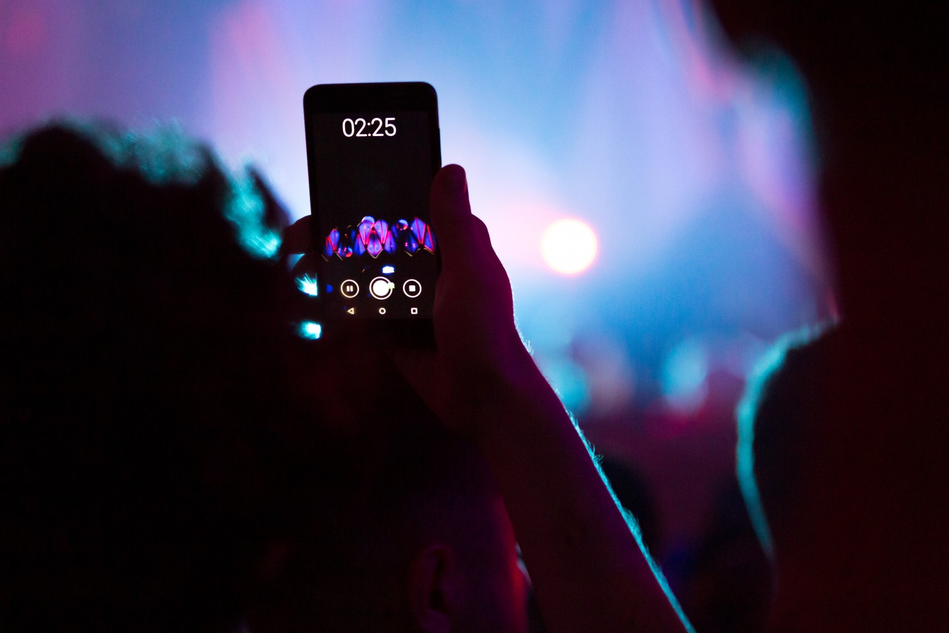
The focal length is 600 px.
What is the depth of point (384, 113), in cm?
33.4
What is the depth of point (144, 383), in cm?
21.9
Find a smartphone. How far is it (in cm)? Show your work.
Pixel: (374, 207)
Edge pixels: (367, 84), (383, 338)
Span in the image = √((383 − 367)² + (338 − 84)²) = 255 px
Real span ≈ 14.2 cm
Distance = focal length × real span / span in the image = 600 × 14.2 / 255 = 33.4 cm
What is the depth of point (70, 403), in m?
0.21
